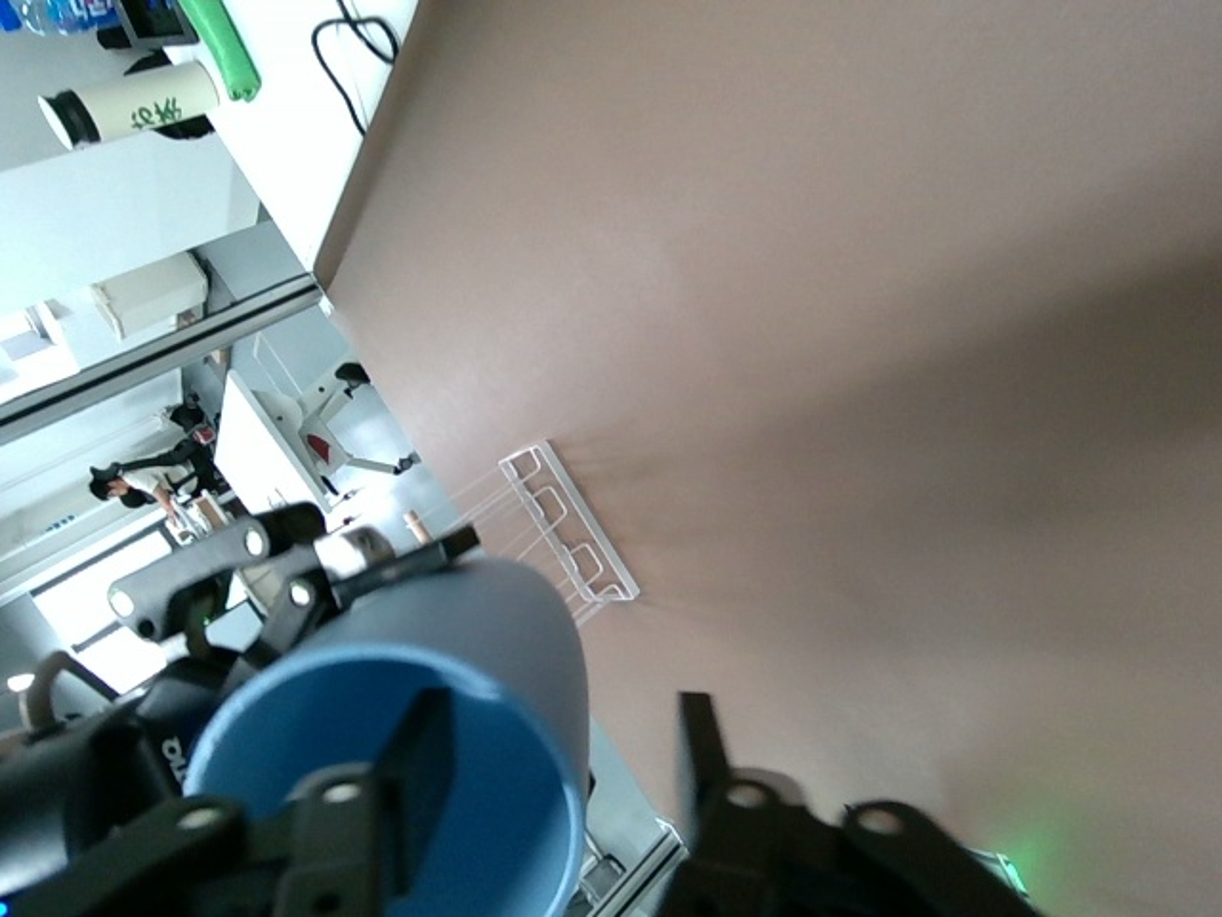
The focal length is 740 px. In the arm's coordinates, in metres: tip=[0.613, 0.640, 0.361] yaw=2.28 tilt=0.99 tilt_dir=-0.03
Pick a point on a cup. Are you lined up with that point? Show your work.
Cup: pixel (516, 640)
Spot straight below the gripper: (576, 722)
Gap right in the picture ≈ -0.016 m
Gap up in the picture ≈ 0.016 m
Picture right, in the arm's axes = (cos(yaw), sin(yaw)) = (cos(2.28), sin(2.28)) = (-0.651, 0.759)
Picture up, in the arm's axes = (-sin(yaw), cos(yaw)) = (-0.759, -0.651)
Move = gap right · picture right + gap up · picture up = -0.016 · (-0.651, 0.759) + 0.016 · (-0.759, -0.651) = (-0.002, -0.023) m
Goal = tip + move = (0.613, 0.640) + (-0.002, -0.023) = (0.611, 0.617) m
Length of the move = √((-0.002)² + (-0.023)²) = 0.023 m
Lined up (within 0.02 m)? 0.023 ≥ 0.02, so no
